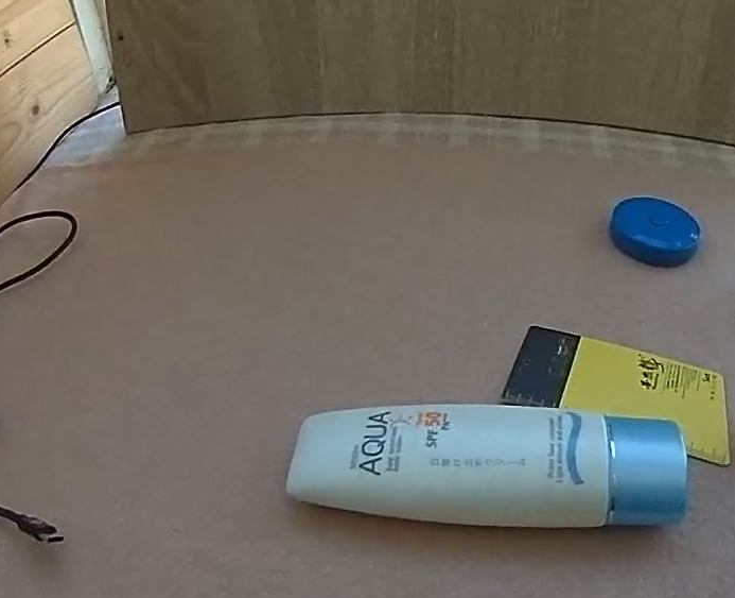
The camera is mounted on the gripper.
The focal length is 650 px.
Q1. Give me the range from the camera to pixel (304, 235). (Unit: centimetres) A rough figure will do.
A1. Its depth is about 39 cm.

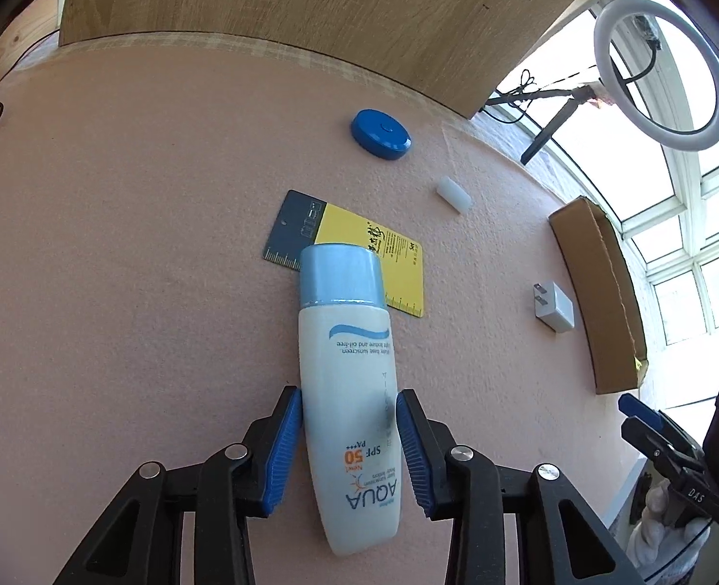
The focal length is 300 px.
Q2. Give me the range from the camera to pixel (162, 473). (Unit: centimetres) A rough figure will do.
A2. Its depth is about 6 cm.

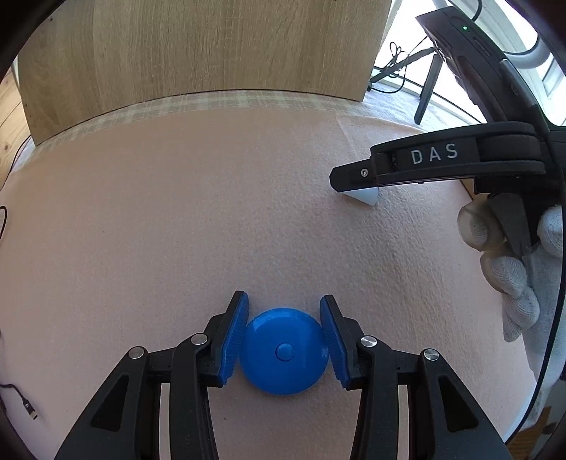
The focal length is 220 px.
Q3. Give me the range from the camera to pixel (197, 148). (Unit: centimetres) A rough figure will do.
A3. Its depth is about 16 cm.

